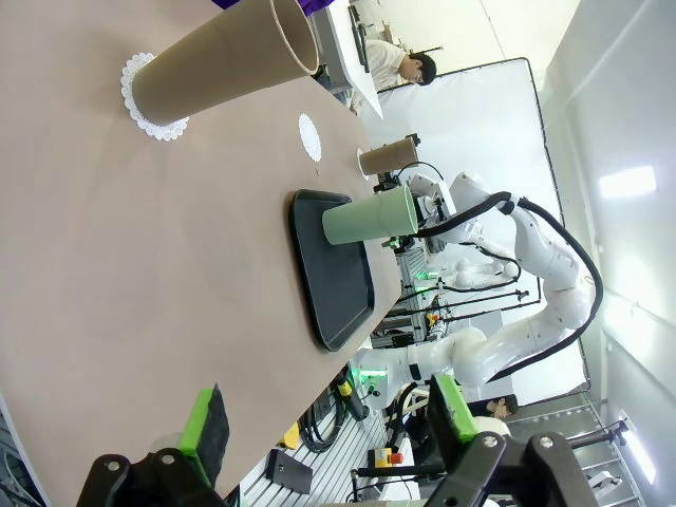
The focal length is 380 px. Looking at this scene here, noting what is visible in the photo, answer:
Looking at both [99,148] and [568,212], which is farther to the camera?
[568,212]

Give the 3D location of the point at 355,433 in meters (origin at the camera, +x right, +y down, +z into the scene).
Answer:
(0.067, 0.479, 0.998)

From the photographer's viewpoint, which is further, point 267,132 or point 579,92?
point 579,92

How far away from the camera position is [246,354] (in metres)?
0.400

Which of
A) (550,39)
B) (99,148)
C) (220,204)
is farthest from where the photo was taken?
(550,39)

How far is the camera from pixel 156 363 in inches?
10.92

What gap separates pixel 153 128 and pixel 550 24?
4.556 metres

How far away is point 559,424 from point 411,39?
4.115m

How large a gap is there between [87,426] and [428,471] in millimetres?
709

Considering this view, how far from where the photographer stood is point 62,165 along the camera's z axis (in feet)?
0.721

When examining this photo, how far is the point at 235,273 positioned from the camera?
1.344 ft

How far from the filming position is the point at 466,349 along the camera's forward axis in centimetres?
96.9

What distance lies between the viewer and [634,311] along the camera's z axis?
8.593ft

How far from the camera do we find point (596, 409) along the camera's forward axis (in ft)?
8.657

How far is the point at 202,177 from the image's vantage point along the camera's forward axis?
382 mm

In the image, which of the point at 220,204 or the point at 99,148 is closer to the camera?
the point at 99,148

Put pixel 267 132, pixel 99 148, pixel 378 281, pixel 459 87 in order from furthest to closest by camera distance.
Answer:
pixel 459 87, pixel 378 281, pixel 267 132, pixel 99 148

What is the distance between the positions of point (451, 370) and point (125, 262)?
93.5 centimetres

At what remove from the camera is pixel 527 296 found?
104.58 inches

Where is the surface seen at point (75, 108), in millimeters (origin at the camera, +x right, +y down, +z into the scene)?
(-197, -118, 232)

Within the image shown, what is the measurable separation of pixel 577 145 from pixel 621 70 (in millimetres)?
1139

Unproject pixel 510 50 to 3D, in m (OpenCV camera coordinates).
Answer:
(1.948, -2.305, 3.412)

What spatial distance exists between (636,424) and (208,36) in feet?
12.475
